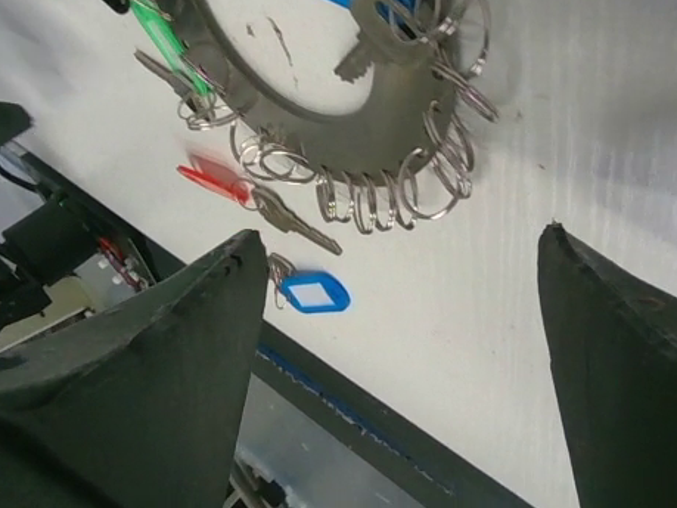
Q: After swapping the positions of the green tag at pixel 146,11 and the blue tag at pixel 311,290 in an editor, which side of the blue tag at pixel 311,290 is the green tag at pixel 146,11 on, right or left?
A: right
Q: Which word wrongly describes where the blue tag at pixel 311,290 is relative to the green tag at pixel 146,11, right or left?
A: left
